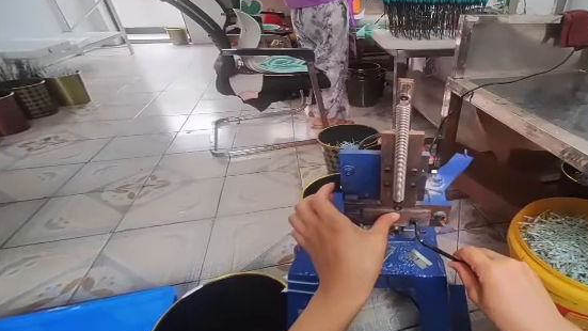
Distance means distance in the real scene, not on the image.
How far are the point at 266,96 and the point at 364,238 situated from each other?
145.7 centimetres

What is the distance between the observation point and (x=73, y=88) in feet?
9.584

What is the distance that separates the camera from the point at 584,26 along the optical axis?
627 mm

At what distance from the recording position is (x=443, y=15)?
109.2 cm

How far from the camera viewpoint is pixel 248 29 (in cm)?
154.5

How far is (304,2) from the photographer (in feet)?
4.937

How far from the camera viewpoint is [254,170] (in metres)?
1.656

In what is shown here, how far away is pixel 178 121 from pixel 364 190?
2.275 m

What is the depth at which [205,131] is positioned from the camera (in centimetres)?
219.3

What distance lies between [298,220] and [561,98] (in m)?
0.957

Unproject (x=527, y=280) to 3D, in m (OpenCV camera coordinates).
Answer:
(0.208, 0.140, 0.282)

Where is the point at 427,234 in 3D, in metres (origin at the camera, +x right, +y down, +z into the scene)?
(0.200, 0.141, 0.505)

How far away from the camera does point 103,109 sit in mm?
2861

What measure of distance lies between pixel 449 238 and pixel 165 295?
81.9 centimetres

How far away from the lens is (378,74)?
2.091 meters

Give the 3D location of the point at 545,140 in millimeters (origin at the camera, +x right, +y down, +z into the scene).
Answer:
(409, -49, 474)

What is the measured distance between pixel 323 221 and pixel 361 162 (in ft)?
0.327
